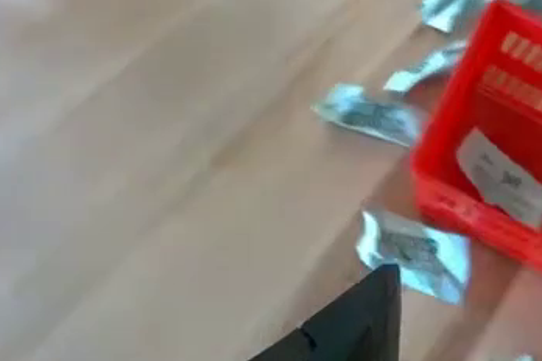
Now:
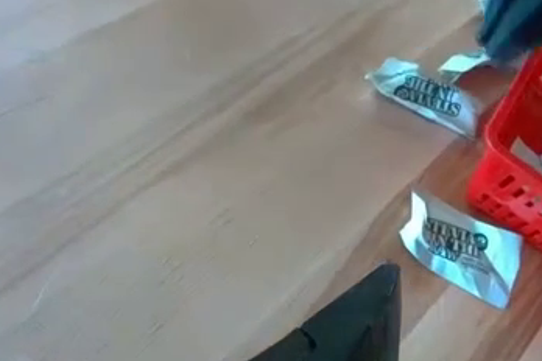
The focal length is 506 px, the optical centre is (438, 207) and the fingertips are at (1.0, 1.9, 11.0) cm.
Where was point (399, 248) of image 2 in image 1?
[358, 262]
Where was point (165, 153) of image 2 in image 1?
[147, 206]
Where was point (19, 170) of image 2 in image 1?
[24, 245]
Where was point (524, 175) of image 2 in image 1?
[453, 191]
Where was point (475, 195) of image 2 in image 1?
[422, 206]
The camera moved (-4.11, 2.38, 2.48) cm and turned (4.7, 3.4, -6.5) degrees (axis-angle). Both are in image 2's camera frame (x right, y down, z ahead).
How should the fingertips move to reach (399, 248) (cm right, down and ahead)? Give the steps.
Same point in image 1: (358, 262)
Lens distortion: small
Without the rotation = (358, 262) rotated by (-4.7, -3.4, 6.5) degrees = (318, 294)
Parallax in x = 318 - 399 = -81 px
Pixels from centre = 318 - 438 = -120 px
Depth = (focal length * move right - pixels from centre * move ahead) / parallax = (506 * (-4.11) - (-120) * 2.48) / (-81) = (-2079.66 - (-297.6)) / (-81) = -1782.06 / (-81) = 22.0 cm
Right of the camera = (x - centre x) * depth / focal length = (399 - 438) * 22.0 / 506 = -1.7 cm
Down from the camera = (y - centre y) * depth / focal length = (248 - 207) * 22.0 / 506 = 1.8 cm
From the fingertips = (right, down, depth) - fingertips = (-1.7, 1.8, 22.0) - (1.0, 1.9, 11.0) = (-2.7, -0.1, 11.0) cm
Between the fingers? no
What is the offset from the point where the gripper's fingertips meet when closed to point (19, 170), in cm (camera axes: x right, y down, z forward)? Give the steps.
Same point in image 1: (24, 245)
Lens distortion: small
Without the rotation = (24, 245) rotated by (-4.7, -3.4, 6.5) degrees = (-36, 238)
Parallax in y = 238 - 170 = 68 px
Pixels from centre = 238 - 207 = 31 px
Depth = (focal length * move down - pixels from centre * move ahead) / parallax = (506 * 2.38 - 31 * 2.48) / 68 = (1204.28 - 76.88) / 68 = 1127.4 / 68 = 16.6 cm
Right of the camera ≈ -14.0 cm
Down from the camera ≈ -1.2 cm
From the fingertips = (right, down, depth) - fingertips = (-14.0, -1.2, 16.6) - (1.0, 1.9, 11.0) = (-15.0, -3.1, 5.6) cm
Between the fingers? no
